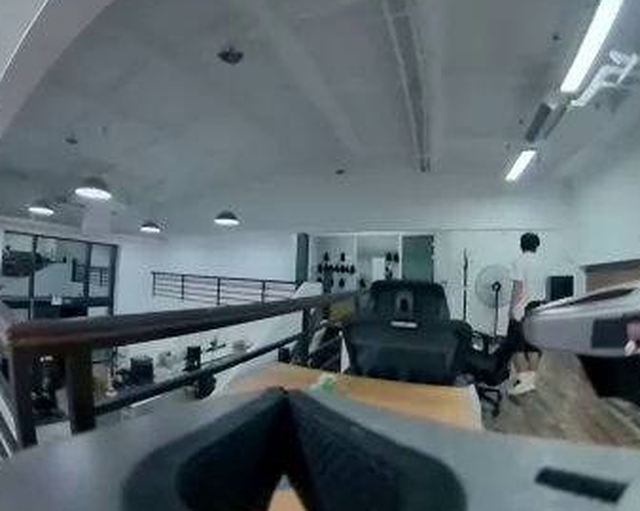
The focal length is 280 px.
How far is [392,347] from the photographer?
3.674ft

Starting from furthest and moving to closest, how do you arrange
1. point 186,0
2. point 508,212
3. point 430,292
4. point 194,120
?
point 508,212 > point 194,120 > point 186,0 > point 430,292

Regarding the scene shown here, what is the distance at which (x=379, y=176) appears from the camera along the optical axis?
5.616m

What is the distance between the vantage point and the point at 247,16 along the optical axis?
212.4 centimetres

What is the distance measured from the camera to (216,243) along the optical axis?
237.54 inches

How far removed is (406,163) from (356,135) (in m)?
1.503

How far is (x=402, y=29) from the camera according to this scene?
221.9 centimetres

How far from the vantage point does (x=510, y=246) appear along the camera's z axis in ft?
17.062

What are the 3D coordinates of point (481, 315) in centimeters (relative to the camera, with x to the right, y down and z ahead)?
(319.2, 117.3, 527.5)

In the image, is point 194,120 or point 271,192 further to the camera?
point 271,192

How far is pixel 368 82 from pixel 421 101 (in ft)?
2.312

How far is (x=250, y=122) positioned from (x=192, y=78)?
1.175 m

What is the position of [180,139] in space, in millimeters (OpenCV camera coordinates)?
(-2244, -1915, 4108)

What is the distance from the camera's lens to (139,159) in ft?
14.835

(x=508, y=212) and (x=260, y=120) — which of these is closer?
(x=260, y=120)

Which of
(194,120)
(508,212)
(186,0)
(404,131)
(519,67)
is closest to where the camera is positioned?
(186,0)

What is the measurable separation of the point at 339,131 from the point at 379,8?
90.29 inches

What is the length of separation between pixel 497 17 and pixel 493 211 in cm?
387.7

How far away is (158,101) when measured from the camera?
3.115m

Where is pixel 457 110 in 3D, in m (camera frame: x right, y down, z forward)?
(1.995, -2.040, 3.663)

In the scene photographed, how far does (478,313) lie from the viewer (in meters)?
5.298

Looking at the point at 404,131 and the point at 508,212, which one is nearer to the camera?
the point at 404,131

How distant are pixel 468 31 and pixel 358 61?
1.199 m
